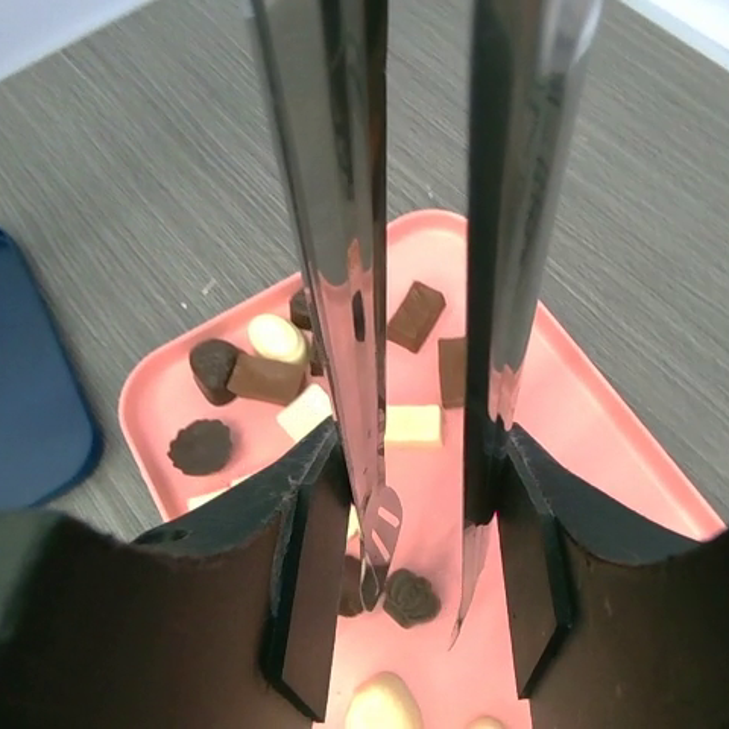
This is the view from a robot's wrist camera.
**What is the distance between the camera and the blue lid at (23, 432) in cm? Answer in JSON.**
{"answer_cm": 31.1}

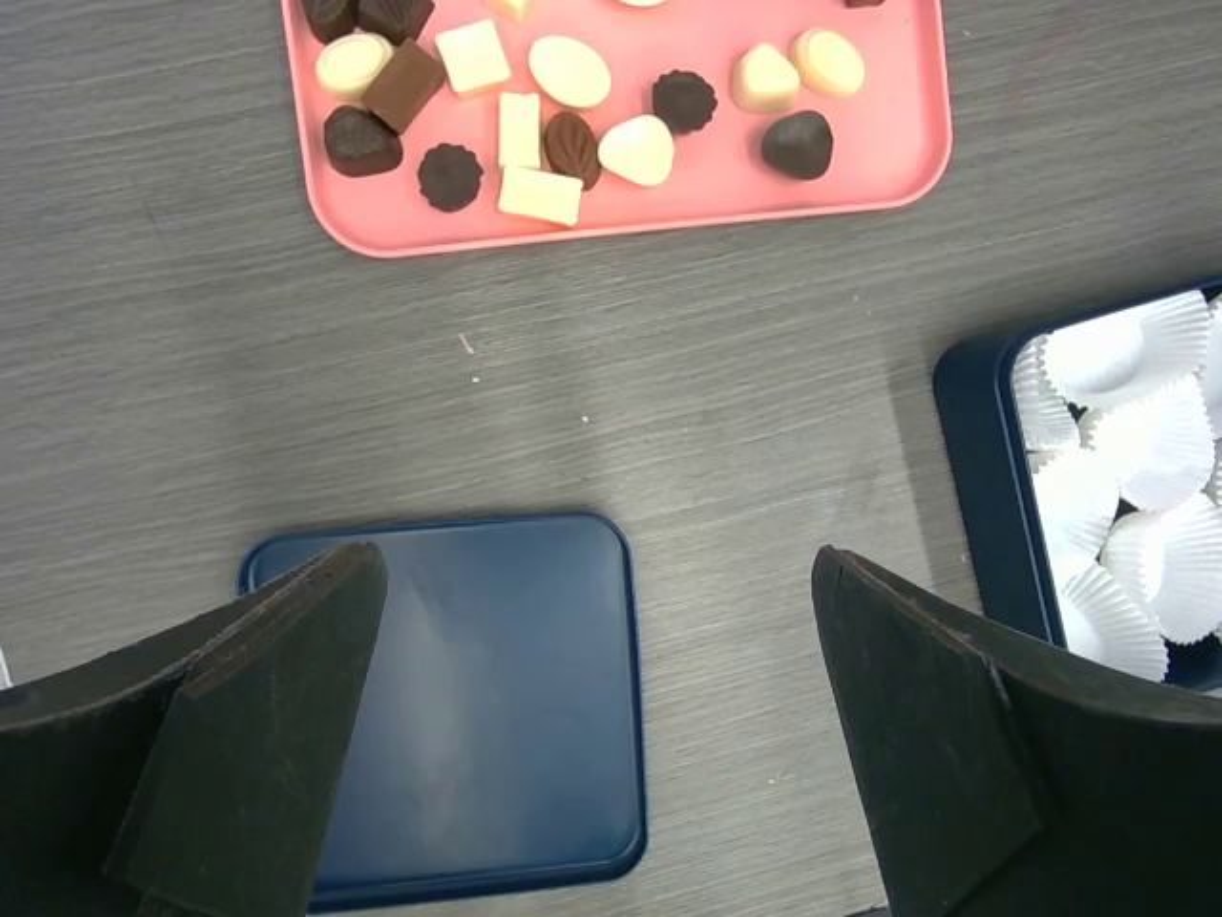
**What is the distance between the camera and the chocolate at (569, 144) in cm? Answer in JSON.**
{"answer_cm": 34.1}

